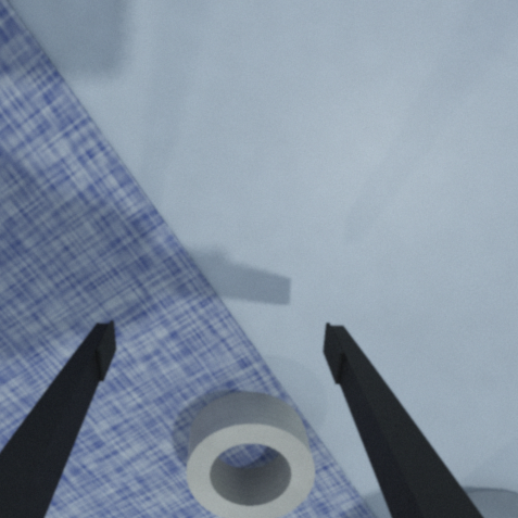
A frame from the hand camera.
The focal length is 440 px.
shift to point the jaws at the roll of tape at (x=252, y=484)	15 millimetres right, 83 millimetres down
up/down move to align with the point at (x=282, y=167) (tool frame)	49 millimetres up
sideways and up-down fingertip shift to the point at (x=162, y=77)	19 millimetres left, 77 millimetres up
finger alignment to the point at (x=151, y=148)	24 millimetres left, 55 millimetres up
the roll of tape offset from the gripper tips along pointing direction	18 millimetres
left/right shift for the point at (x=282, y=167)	21 millimetres right
